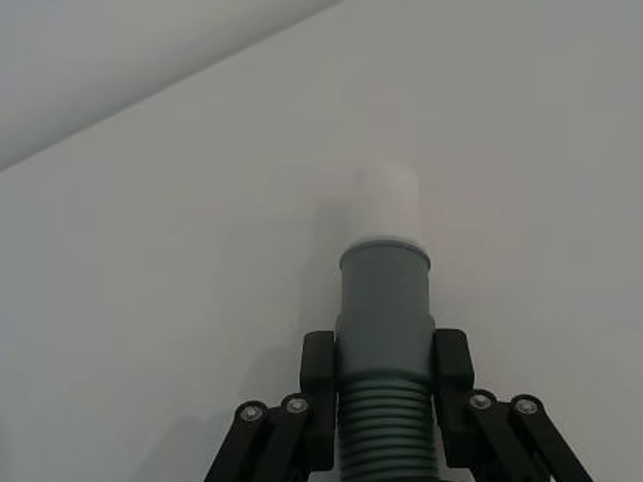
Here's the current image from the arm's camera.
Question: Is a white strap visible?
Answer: no

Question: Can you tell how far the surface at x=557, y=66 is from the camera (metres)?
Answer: 0.257

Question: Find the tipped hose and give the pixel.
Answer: x=384, y=297

